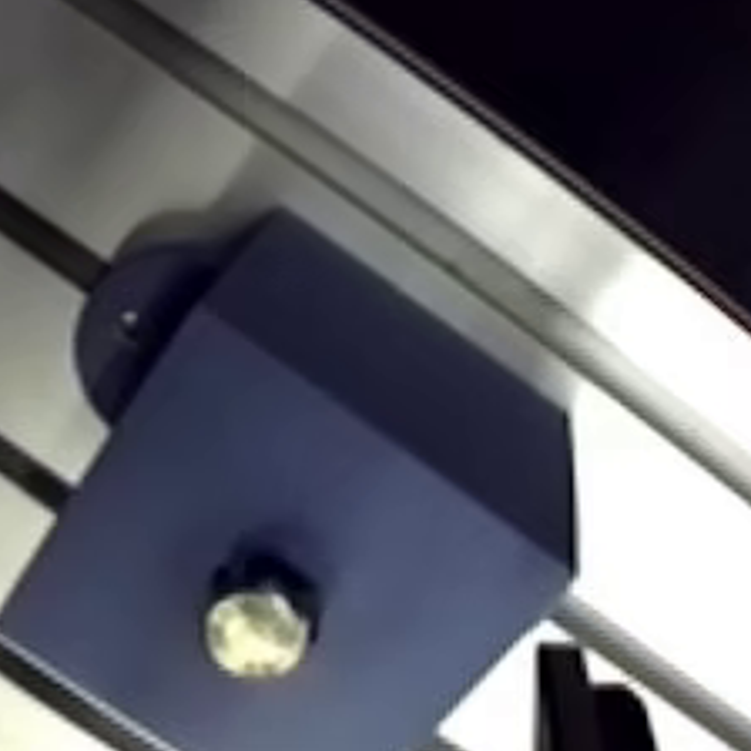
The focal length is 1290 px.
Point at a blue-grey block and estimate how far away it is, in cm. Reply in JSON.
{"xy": [330, 444], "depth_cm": 19.9}
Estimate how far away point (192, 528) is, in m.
0.207
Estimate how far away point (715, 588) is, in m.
0.284
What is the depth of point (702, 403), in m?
0.265
